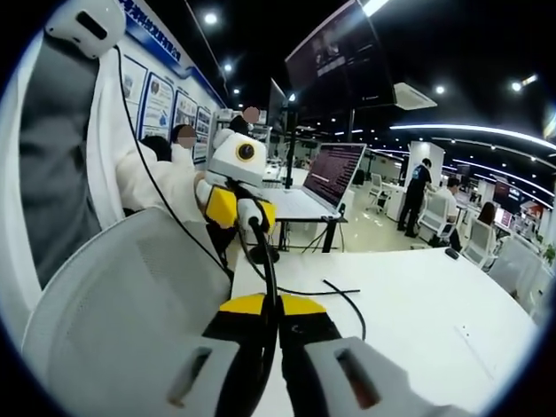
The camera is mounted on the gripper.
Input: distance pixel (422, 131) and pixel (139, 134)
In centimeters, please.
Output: 647.6 centimeters
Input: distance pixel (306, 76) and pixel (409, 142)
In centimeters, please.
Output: 581.9 centimeters
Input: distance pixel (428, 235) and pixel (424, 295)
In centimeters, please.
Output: 296.5 centimeters
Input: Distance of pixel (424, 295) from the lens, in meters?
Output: 0.401 meters
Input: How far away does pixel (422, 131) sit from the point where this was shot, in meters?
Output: 3.984 meters
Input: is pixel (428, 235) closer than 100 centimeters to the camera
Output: Nope
